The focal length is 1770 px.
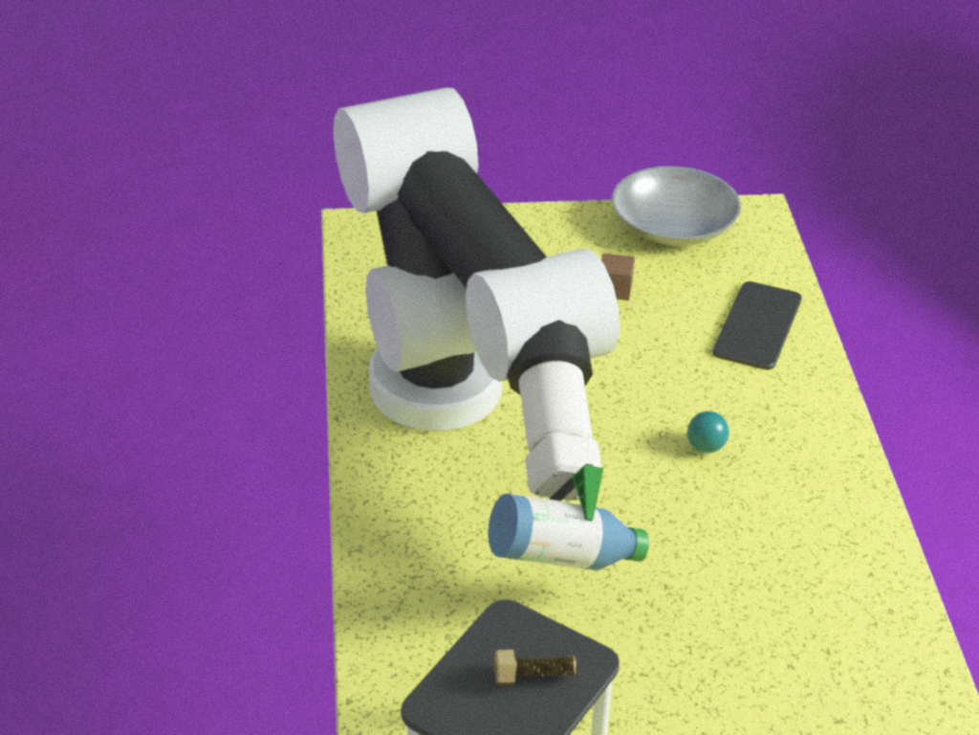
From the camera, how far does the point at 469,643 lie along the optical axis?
1411 millimetres

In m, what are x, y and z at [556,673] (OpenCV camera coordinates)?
(0.052, 0.237, 1.375)

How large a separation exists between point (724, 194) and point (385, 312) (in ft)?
1.773

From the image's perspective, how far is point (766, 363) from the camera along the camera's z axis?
1.889 m

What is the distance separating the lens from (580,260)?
167.2cm

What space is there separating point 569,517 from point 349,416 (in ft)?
1.190

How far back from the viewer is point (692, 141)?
12.391 ft

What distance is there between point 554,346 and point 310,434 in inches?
57.17

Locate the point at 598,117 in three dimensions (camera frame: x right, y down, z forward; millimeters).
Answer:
(235, -542, 3844)

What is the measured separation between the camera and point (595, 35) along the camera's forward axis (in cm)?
412.3

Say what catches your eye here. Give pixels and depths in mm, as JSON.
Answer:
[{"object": "bottle", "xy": [561, 534], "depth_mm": 1529}, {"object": "ball", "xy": [707, 432], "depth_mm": 1760}]

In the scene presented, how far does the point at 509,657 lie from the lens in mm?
1368

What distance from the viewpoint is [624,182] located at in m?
2.108

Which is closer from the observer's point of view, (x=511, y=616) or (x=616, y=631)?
(x=511, y=616)

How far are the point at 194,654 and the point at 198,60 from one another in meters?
1.769

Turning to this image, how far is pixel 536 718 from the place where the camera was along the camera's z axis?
1354 millimetres

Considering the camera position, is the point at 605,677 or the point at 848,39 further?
the point at 848,39

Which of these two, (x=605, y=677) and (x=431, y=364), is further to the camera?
(x=431, y=364)
